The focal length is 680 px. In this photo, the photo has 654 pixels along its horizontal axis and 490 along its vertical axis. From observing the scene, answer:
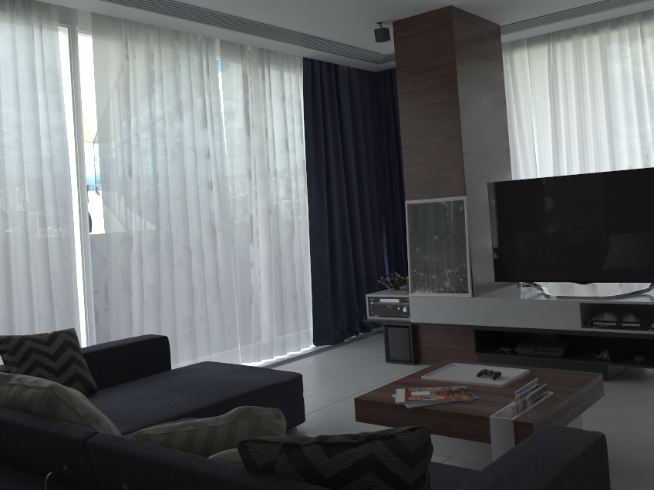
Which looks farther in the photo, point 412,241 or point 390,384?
point 412,241

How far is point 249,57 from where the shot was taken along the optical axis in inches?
215

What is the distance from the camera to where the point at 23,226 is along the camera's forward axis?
406cm

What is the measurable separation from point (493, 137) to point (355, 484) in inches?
161

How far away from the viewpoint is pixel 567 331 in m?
4.30

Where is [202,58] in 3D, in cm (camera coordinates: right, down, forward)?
(-94, -141, 504)

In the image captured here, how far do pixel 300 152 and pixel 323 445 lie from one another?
4.66 metres

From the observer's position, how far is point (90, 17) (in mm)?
4569

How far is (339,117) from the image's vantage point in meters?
6.38

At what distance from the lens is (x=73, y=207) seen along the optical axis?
4432 millimetres

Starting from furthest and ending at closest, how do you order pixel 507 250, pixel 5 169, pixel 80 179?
pixel 507 250 > pixel 80 179 > pixel 5 169

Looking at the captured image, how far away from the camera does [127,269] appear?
14.8 feet

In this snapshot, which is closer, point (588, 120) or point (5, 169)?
point (5, 169)

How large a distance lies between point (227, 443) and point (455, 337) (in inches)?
130

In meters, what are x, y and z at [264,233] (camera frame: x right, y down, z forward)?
(-0.51, -0.09, 5.57)

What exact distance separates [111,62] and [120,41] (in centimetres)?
15

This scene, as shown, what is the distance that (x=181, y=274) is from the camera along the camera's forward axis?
493 centimetres

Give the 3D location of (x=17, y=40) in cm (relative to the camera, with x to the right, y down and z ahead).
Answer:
(-188, -124, 406)

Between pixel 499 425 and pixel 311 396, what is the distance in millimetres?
1999

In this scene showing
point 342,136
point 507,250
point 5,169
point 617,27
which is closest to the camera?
point 5,169

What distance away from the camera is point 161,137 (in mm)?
4796

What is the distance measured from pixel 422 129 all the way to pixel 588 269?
1497mm
